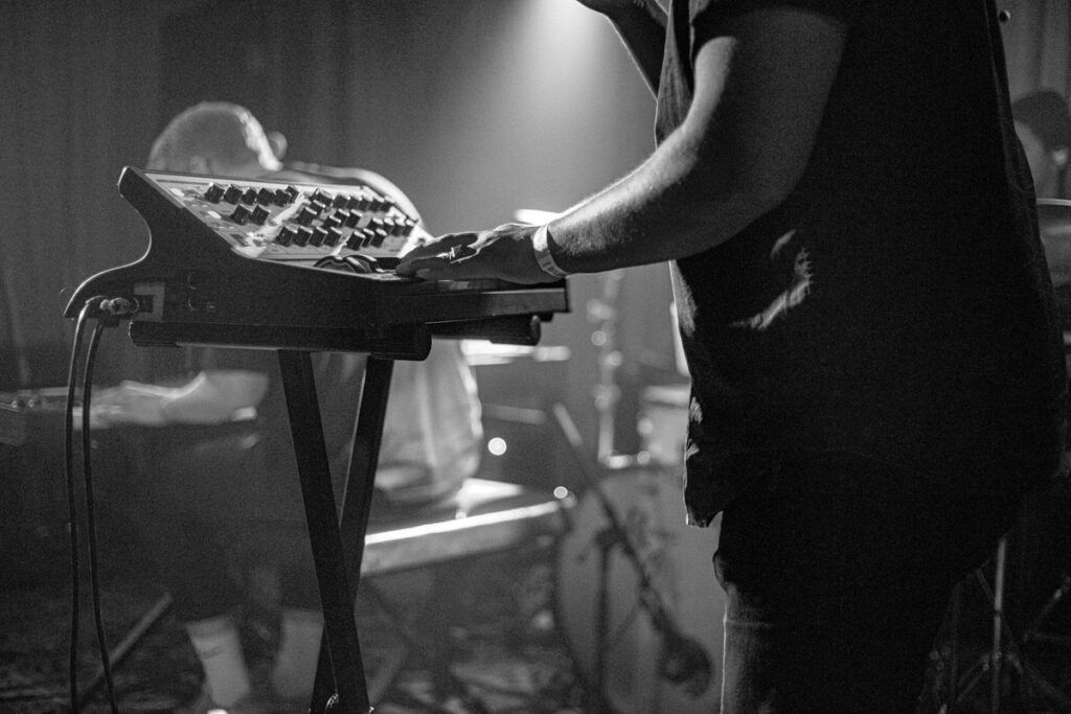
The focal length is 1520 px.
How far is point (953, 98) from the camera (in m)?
1.154
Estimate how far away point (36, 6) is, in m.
1.828
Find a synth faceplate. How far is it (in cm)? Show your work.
Location: (296, 219)
Endpoints: (152, 178), (427, 235)
Span in pixels = √((427 - 152)² + (235 - 178)²) = 281 px
True span ≈ 26.0 cm
Depth = focal length × true span / span in pixels = 1520 × 26.0 / 281 = 140.6 cm
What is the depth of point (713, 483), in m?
1.210
